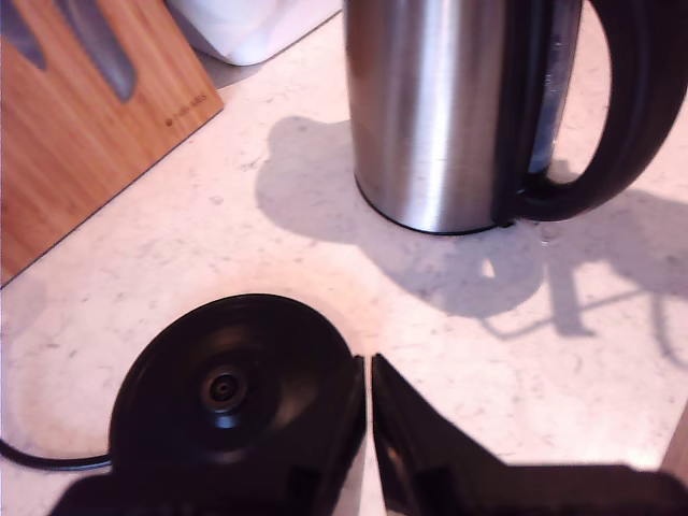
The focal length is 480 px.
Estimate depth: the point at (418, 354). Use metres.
0.316 metres.
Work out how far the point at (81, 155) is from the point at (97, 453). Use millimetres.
Around 240 millimetres, point to point.
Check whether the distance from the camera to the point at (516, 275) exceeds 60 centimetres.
Nope
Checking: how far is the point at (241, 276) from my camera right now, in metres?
It's 0.367 metres away.
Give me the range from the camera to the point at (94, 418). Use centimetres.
Estimated at 31.4 centimetres.
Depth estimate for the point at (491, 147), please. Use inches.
Close to 11.6 inches.
